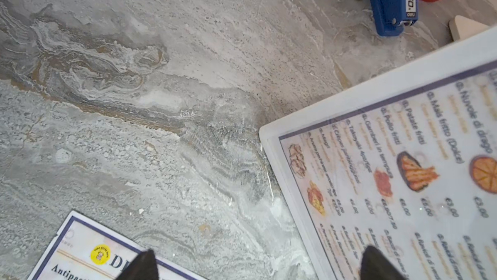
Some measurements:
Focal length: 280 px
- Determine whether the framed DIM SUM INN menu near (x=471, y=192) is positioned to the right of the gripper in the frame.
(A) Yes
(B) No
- (A)
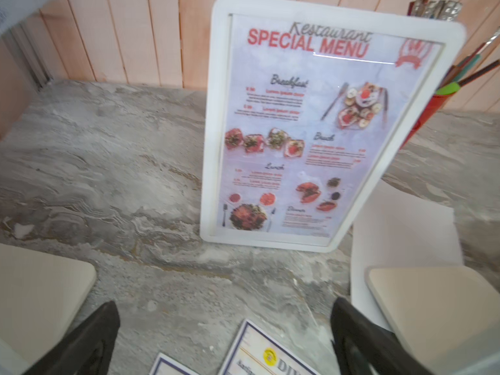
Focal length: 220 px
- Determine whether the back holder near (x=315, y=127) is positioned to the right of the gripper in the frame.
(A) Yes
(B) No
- (A)
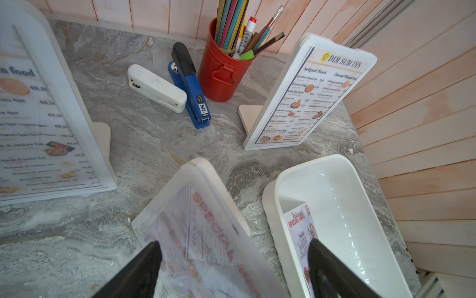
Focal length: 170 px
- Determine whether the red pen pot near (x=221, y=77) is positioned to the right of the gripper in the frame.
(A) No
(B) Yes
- (A)
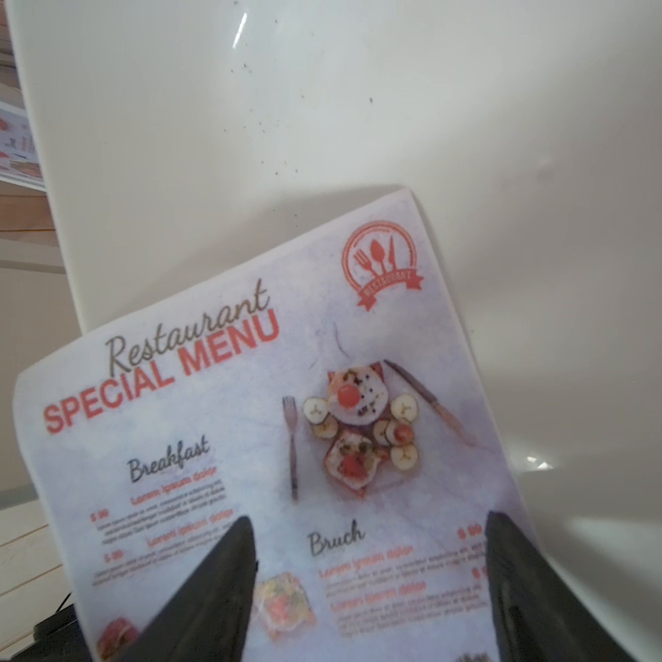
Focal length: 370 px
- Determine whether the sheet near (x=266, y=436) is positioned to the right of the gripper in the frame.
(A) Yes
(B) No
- (B)
